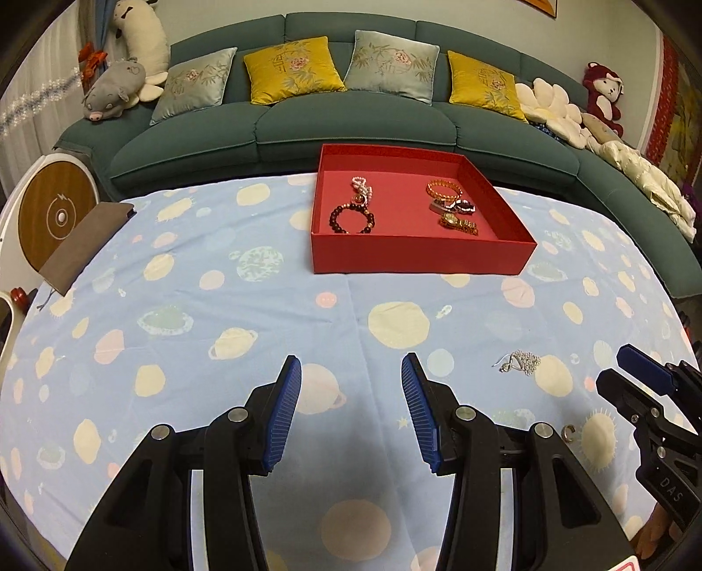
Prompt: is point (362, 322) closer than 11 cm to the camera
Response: no

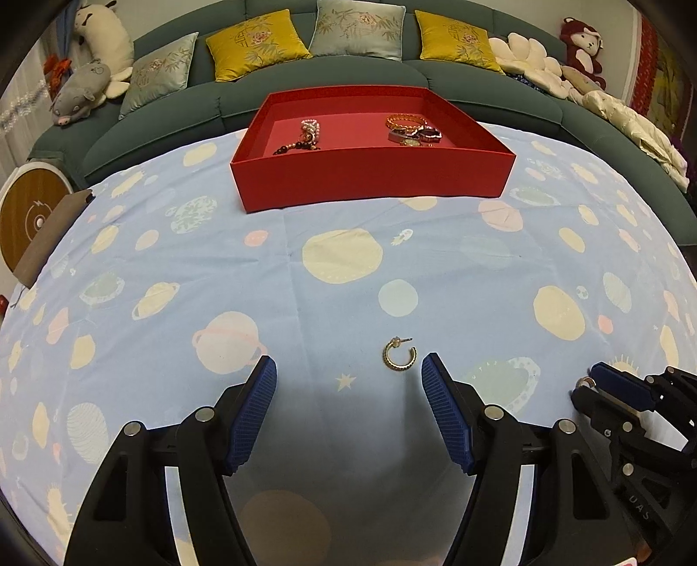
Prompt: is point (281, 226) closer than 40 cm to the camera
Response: yes

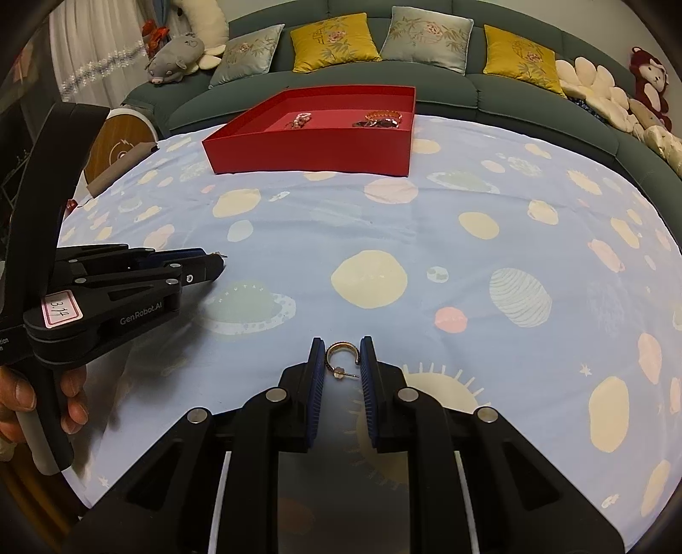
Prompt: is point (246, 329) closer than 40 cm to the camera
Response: yes

